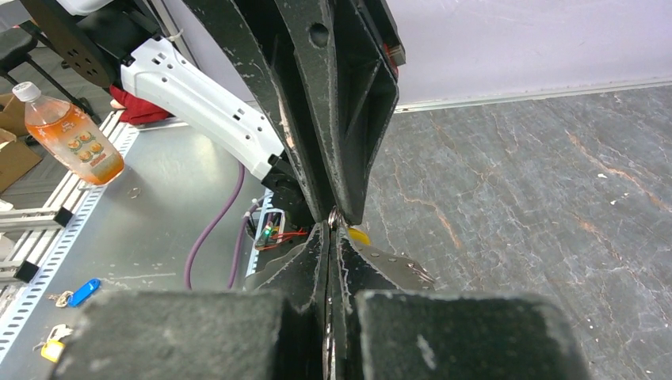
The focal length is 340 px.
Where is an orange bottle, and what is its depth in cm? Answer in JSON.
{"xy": [62, 127], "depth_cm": 55.9}
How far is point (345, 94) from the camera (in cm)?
15.8
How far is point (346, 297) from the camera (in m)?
0.073
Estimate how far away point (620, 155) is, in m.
0.502
